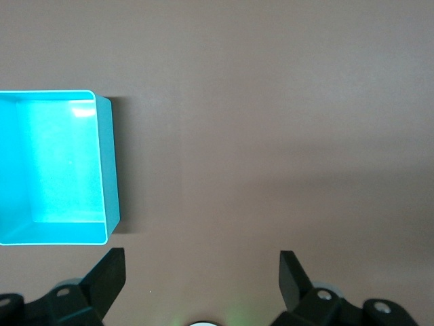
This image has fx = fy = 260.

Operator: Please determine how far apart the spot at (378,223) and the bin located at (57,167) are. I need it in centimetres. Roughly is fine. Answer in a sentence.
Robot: I get 80 centimeters.
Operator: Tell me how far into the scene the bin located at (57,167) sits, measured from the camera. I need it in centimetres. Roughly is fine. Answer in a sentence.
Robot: It's about 63 centimeters away.
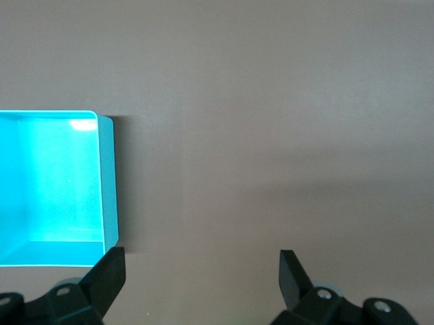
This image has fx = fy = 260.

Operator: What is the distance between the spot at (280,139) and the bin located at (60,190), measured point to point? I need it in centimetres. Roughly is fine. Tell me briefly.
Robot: Approximately 54 centimeters.
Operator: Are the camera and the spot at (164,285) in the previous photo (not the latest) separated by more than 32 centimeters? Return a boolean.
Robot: True
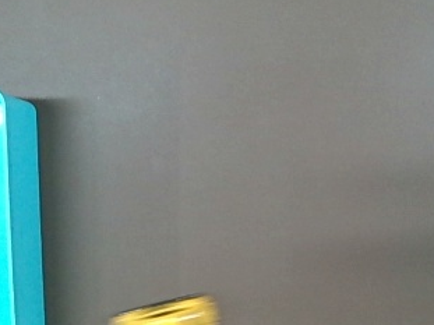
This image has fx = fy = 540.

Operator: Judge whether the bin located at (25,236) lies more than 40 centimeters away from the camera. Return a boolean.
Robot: True
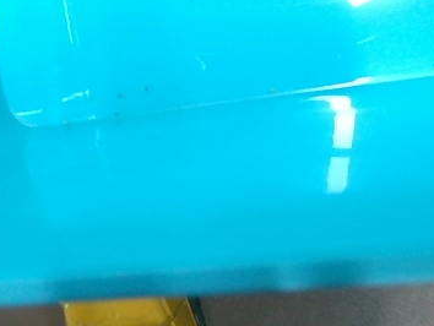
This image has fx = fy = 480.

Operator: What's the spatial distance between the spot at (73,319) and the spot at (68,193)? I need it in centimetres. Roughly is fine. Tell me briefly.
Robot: Somewhere around 7 centimeters.
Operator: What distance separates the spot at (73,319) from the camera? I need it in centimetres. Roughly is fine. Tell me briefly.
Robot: Somewhere near 16 centimeters.
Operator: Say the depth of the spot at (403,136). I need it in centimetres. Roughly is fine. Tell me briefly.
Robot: 11 centimeters or so.
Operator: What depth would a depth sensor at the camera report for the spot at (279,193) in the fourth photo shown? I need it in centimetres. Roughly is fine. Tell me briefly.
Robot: 10 centimeters.
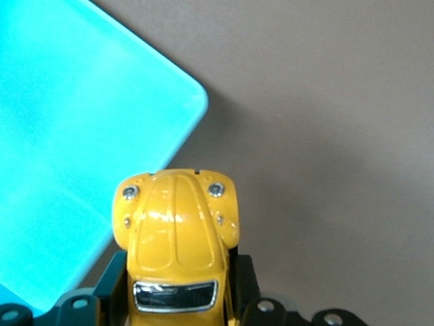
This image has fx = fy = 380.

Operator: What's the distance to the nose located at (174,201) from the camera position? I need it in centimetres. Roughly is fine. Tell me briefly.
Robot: 14 centimeters from the camera.
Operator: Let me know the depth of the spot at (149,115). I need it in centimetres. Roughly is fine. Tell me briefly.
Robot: Around 35 centimeters.
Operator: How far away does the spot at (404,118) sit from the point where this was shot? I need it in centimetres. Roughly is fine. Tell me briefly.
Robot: Looks like 34 centimeters.
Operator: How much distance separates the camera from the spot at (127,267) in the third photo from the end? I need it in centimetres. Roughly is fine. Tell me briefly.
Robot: Looks like 62 centimeters.
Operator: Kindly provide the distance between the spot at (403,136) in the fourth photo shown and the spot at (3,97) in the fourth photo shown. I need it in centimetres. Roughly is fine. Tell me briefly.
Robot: roughly 13 centimeters
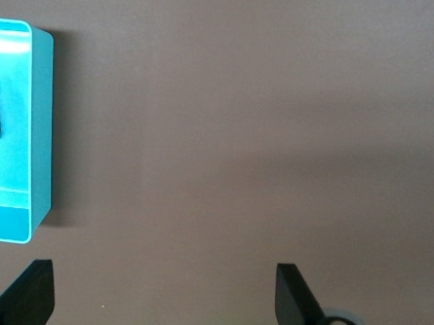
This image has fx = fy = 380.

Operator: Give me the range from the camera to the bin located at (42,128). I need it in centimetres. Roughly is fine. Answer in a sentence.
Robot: It's roughly 56 centimeters from the lens.
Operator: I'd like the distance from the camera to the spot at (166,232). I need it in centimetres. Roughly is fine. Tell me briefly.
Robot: Approximately 66 centimeters.
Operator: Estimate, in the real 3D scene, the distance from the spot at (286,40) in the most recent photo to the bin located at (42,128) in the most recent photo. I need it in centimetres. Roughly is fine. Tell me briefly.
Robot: roughly 40 centimeters
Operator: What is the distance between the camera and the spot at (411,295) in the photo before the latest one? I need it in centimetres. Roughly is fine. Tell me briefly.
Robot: Close to 38 centimeters.
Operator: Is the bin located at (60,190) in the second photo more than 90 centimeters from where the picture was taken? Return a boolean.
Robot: False
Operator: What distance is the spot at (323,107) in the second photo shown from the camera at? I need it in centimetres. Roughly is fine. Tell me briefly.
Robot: Roughly 60 centimeters.
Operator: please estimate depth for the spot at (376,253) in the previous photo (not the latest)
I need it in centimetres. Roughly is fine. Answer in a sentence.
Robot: I'd estimate 37 centimeters.
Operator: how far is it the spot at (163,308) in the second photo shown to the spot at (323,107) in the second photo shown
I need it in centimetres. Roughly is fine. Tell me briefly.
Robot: 63 centimeters
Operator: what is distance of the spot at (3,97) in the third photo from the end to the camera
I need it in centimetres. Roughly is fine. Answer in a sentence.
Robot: It's 16 centimeters away.
